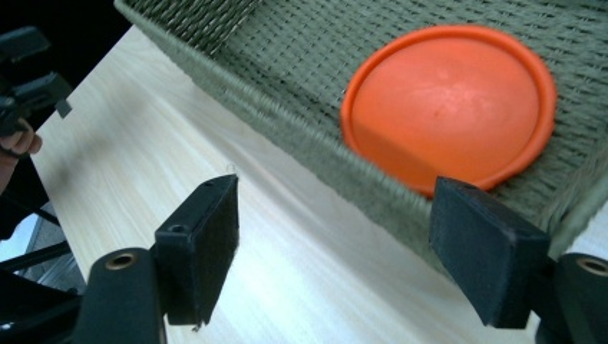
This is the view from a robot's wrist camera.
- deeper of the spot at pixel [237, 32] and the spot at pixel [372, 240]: The spot at pixel [237, 32].
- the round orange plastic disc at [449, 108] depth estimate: 24 centimetres.
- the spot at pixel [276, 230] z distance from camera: 28 centimetres.
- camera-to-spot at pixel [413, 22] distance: 30 centimetres.
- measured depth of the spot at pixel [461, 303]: 20 centimetres.
